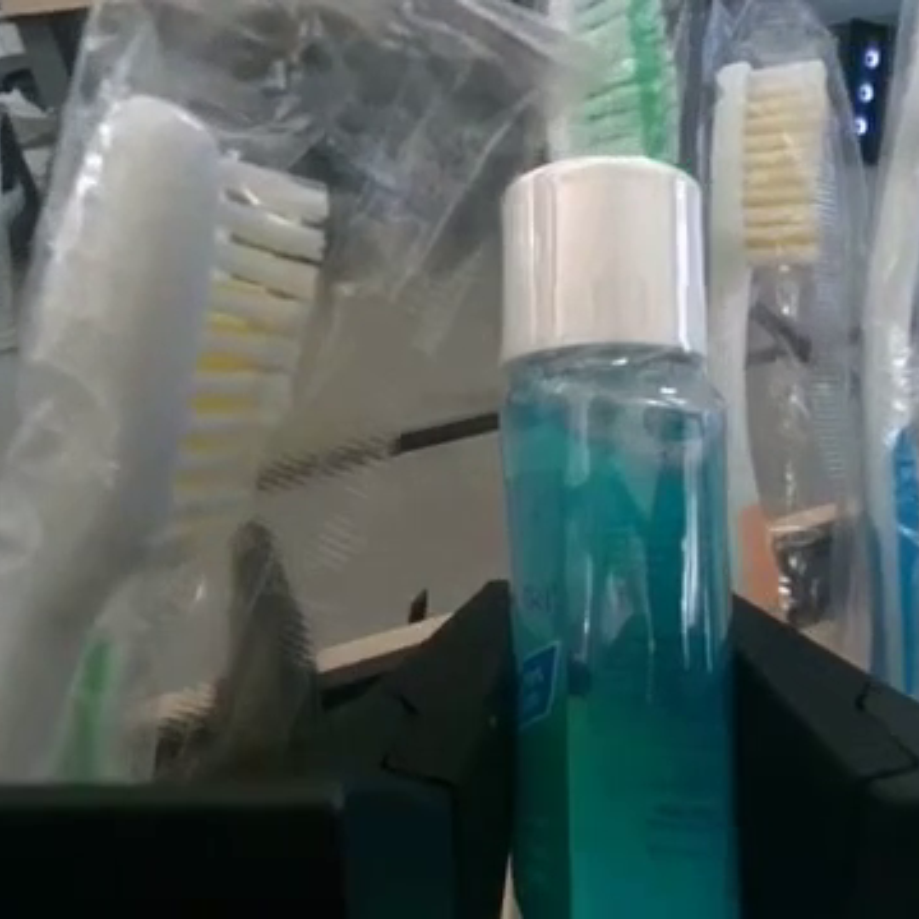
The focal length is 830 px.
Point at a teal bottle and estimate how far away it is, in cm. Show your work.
Location: (606, 514)
Opposite edges: (508, 543), (727, 534)
Apparent size = √((727 − 508)² + (543 − 534)²) = 219 px
True size ≈ 2.3 cm
Distance = focal length × true size / apparent size = 830 × 2.3 / 219 = 8.7 cm
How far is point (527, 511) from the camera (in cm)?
8.6
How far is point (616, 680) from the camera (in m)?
0.079
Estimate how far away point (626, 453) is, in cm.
8.4
